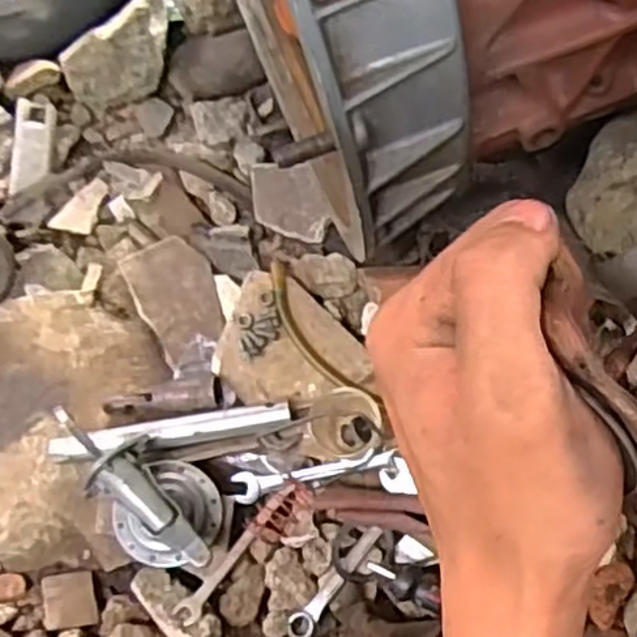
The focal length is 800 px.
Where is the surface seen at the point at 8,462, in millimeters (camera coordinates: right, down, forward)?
(-229, 116, 658)

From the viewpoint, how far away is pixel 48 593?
63.8 cm

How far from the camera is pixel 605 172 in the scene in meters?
0.523

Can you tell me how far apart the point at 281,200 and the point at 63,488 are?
0.922 ft

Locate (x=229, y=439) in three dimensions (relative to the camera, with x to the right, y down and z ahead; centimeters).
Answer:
(-6.4, 9.6, 63.1)

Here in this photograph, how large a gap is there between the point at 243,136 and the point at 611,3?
369 millimetres

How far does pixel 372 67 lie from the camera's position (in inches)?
14.38

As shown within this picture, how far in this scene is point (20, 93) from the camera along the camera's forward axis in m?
0.754

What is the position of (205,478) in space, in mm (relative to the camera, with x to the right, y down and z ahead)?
(-81, 124, 621)

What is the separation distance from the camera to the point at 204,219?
711mm

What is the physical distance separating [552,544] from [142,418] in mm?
513

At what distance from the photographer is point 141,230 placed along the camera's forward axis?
0.714 meters

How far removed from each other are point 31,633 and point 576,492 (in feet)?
1.859

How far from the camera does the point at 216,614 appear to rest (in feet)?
1.952

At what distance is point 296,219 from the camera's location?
684 millimetres

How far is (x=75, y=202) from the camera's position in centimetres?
73.0
